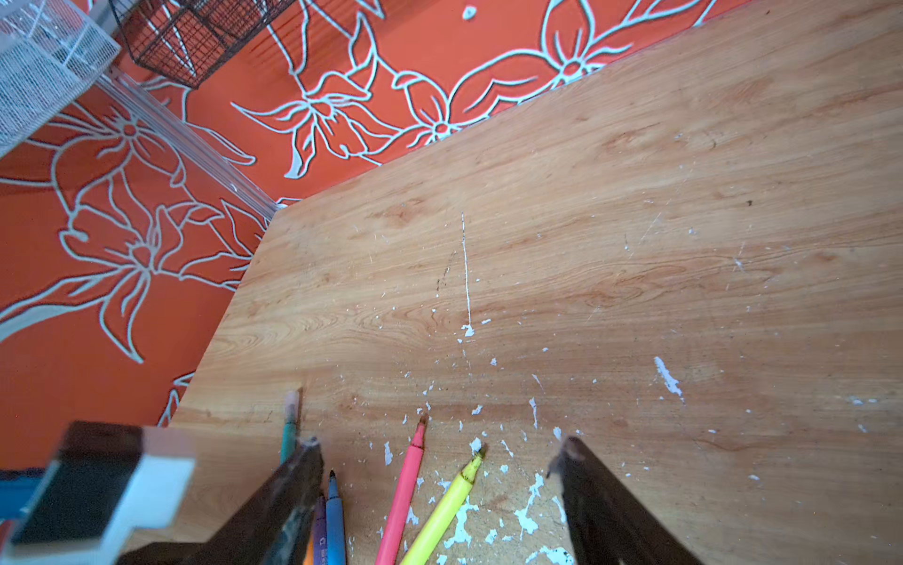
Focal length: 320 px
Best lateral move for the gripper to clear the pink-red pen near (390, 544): right.
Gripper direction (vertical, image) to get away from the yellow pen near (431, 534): up.
